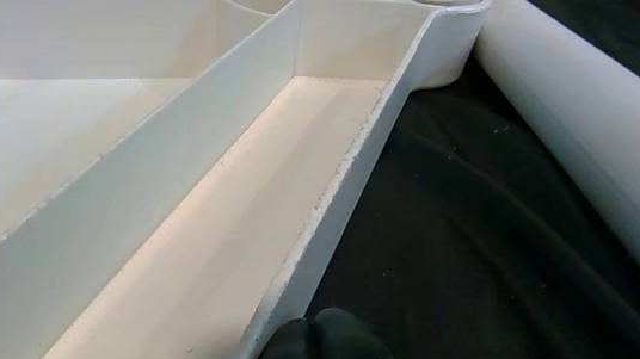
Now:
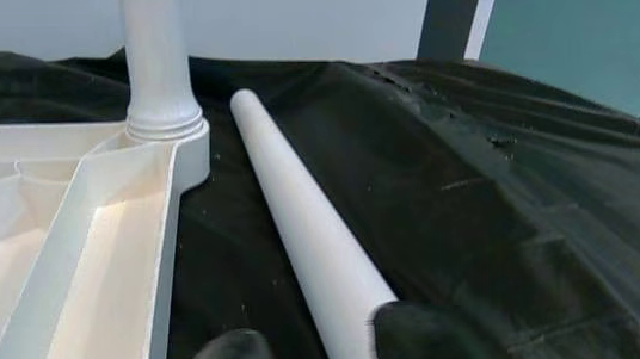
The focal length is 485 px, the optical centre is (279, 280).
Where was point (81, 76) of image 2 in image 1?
out of view
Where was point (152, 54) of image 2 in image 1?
out of view
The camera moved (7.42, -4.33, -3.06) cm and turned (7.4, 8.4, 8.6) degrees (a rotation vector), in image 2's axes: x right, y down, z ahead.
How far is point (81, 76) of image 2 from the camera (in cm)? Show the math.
Same point in image 1: out of view, so can't triangulate
Depth by eye ≈ 47.6 cm
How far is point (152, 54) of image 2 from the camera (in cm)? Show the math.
Same point in image 1: out of view, so can't triangulate
Depth by eye ≈ 27.5 cm
